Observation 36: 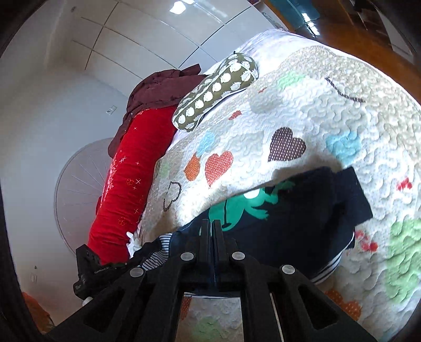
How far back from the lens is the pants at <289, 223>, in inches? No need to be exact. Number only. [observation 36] 6
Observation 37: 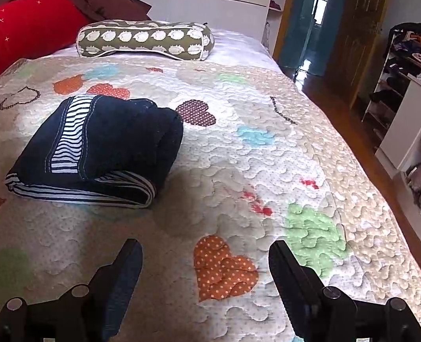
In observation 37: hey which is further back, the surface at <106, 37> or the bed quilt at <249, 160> surface at <106, 37>
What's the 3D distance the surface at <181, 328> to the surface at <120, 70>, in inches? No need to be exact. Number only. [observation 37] 20
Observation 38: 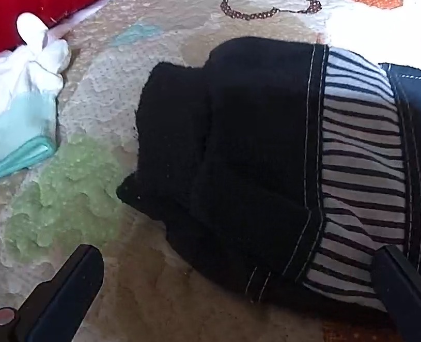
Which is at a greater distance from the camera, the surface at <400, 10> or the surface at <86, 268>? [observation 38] surface at <400, 10>
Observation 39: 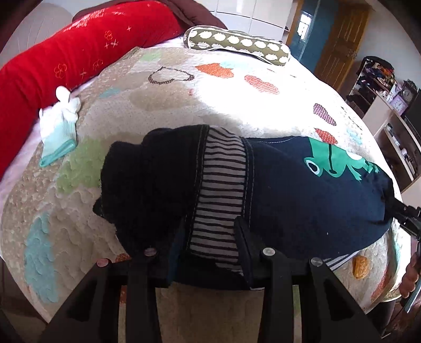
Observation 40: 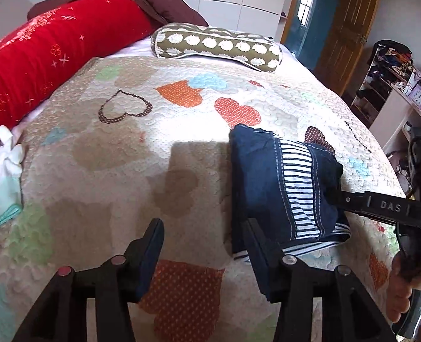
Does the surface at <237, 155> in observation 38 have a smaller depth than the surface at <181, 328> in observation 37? yes
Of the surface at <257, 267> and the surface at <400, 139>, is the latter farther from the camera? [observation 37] yes
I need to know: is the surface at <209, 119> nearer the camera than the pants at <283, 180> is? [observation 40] no
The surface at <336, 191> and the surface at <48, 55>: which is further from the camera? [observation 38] surface at <48, 55>
